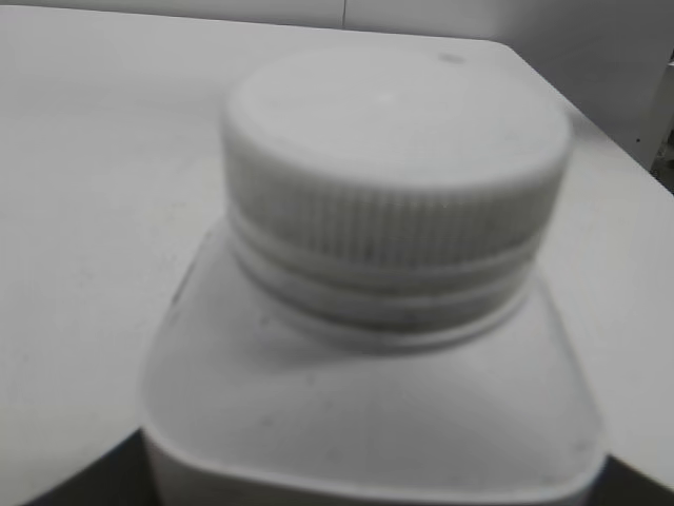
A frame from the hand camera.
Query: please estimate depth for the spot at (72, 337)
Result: approx. 179 mm
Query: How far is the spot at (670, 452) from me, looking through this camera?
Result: approx. 157 mm
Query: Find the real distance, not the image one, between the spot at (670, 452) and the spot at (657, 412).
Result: approx. 16 mm
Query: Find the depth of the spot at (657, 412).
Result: approx. 170 mm
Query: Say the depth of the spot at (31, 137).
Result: approx. 300 mm
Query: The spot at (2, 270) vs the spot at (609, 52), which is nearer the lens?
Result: the spot at (2, 270)
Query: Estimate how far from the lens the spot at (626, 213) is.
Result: approx. 275 mm
